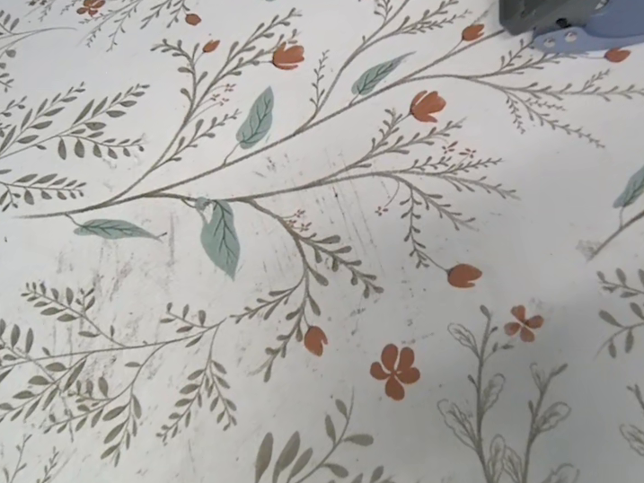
What's the depth of the surface at (183, 440) in this frame in cm?
Answer: 21.6cm.
What's the length of the vector from the surface at (512, 359) to the surface at (540, 39) in cm?
Answer: 12.6cm.
From the camera, how far is the surface at (540, 39) in cm?
Answer: 23.9cm.
Checking: how far is the surface at (195, 444) from my camera right now in cm?
Answer: 21.4cm.
is the surface at (512, 359) closer than 10cm to the camera
Return a boolean.
Answer: False
